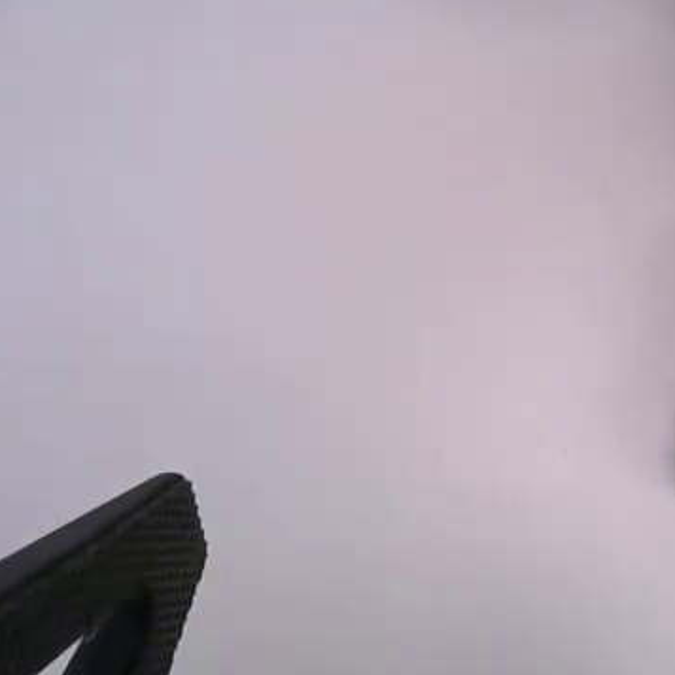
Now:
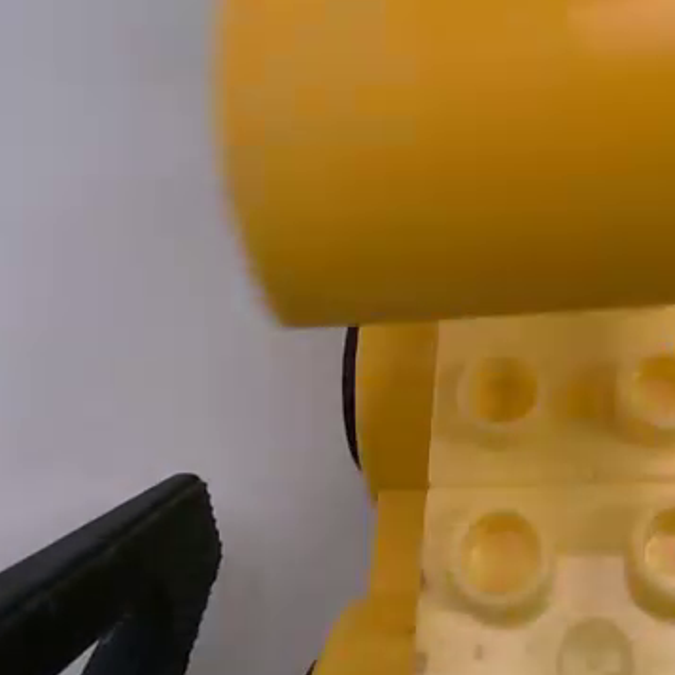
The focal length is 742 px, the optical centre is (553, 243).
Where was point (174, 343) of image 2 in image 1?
[622, 231]
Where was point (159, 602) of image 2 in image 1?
on the gripper
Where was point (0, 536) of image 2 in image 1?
[558, 300]
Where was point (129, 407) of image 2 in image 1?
[605, 257]
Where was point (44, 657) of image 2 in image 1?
on the gripper
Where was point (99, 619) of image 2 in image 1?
on the gripper
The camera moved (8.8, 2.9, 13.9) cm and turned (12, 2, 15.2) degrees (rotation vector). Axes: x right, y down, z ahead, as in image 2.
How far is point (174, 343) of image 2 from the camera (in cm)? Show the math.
Same point in image 1: (622, 231)
Lens distortion: small
Corrected for the turn = (622, 231) rotated by (-12, -2, -15.2) degrees = (612, 372)
Parallax in x = 612 − 174 = 438 px
Pixels from centre = 612 − 553 = 59 px
Depth = (focal length × move right − pixels from centre × move ahead) / parallax = (742 × 8.8 − 59 × 13.9) / 438 = (6529.6 − 820.1) / 438 = 5709.5 / 438 = 13.0 cm
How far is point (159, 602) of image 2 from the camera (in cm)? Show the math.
Same point in image 1: it moves with the camera, so can't triangulate
Depth ≈ 8.2 cm
